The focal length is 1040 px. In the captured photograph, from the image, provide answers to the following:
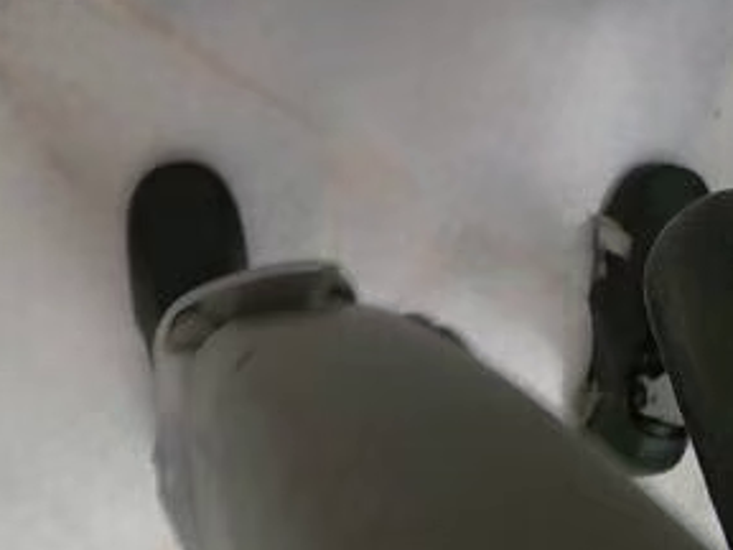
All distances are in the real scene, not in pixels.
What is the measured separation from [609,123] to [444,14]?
0.375ft

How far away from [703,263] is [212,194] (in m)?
0.469

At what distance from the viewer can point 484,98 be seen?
0.581m

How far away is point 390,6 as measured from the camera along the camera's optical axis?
0.559 meters

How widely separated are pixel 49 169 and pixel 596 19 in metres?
0.312

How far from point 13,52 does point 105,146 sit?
0.069 metres

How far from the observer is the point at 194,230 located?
21.40 inches

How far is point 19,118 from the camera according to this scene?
529mm

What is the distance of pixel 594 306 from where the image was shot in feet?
2.026

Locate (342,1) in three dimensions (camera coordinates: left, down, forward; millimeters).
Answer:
(13, -147, 553)

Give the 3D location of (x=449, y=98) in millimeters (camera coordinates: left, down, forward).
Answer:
(-45, -98, 577)

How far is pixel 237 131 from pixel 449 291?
0.150 m

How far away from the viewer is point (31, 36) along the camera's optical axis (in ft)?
1.712

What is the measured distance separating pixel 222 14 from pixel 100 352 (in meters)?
0.195

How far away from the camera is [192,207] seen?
547 mm

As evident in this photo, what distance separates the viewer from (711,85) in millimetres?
608

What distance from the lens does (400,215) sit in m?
0.584

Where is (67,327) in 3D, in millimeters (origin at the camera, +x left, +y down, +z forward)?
(163, 29, 555)
